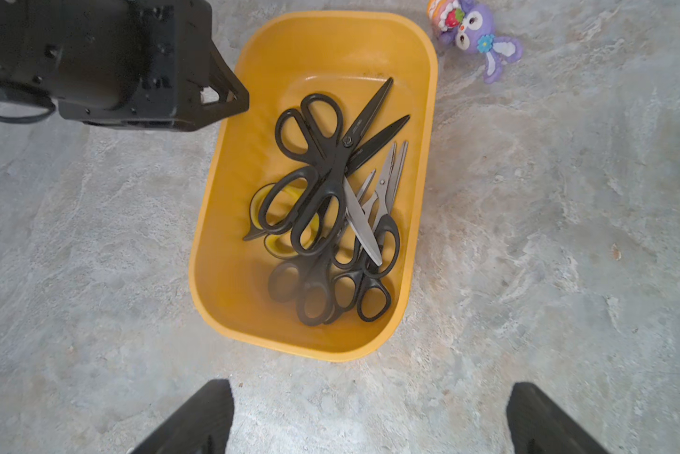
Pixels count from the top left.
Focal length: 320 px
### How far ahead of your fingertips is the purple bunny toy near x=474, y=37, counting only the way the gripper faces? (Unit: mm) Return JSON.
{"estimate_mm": 253}

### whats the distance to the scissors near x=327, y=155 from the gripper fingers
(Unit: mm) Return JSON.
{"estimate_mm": 233}

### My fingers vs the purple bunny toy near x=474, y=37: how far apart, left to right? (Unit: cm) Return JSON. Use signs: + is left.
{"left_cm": -9.1}

